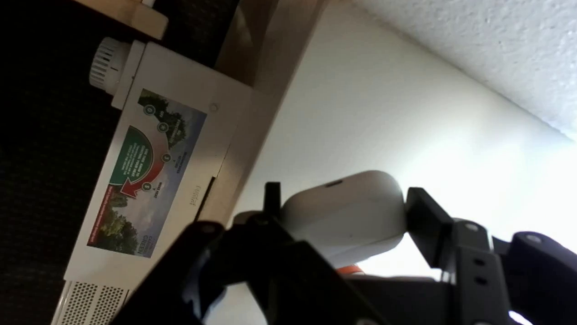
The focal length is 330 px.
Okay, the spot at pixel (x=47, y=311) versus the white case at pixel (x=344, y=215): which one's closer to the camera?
the white case at pixel (x=344, y=215)
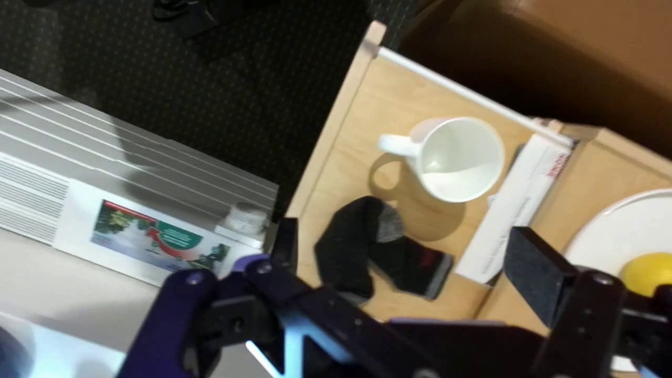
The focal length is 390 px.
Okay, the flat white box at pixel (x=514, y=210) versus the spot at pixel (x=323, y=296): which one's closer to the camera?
the spot at pixel (x=323, y=296)
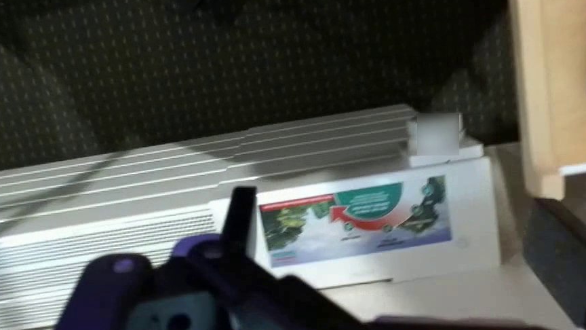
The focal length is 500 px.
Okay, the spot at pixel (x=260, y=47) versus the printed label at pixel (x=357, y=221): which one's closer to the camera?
the printed label at pixel (x=357, y=221)
